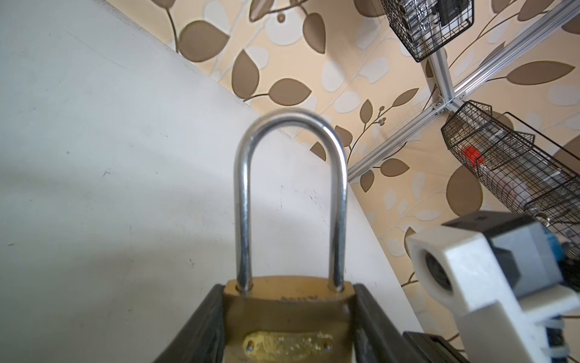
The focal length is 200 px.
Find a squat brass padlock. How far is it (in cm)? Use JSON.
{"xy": [287, 315], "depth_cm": 7.4}
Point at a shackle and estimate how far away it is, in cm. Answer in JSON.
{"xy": [272, 124], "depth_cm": 8.0}
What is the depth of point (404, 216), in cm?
66.7
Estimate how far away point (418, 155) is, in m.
0.698
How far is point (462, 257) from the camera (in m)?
0.087
